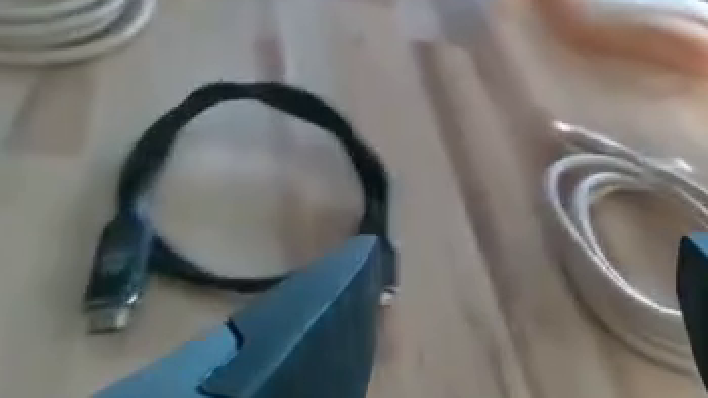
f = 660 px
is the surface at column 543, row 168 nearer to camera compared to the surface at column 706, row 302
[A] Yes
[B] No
[B] No

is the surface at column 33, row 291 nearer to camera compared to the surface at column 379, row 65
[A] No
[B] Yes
[B] Yes

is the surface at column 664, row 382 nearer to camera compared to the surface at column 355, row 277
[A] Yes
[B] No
[B] No

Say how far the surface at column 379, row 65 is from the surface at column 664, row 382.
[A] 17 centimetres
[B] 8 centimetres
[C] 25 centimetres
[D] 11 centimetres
[C] 25 centimetres

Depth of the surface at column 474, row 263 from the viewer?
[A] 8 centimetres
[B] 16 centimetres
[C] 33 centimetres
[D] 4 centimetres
[C] 33 centimetres

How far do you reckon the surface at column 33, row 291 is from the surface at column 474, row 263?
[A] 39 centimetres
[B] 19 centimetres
[B] 19 centimetres

